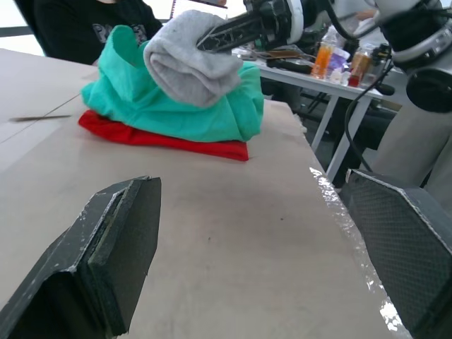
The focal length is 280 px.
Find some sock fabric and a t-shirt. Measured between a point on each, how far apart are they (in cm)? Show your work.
Sock fabric: at (114, 131), depth ≈ 33.9 cm
T-shirt: at (74, 27), depth ≈ 86.4 cm
Gap across the image ≈ 52.2 cm
Depth gap = 86.4 − 33.9 = 52.5 cm
Straight-line distance = √(gap across the image² + depth gap²) = √(52.2² + 52.5²) = 74.0 cm
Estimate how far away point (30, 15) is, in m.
0.842
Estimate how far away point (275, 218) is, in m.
0.274
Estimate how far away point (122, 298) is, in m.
0.064
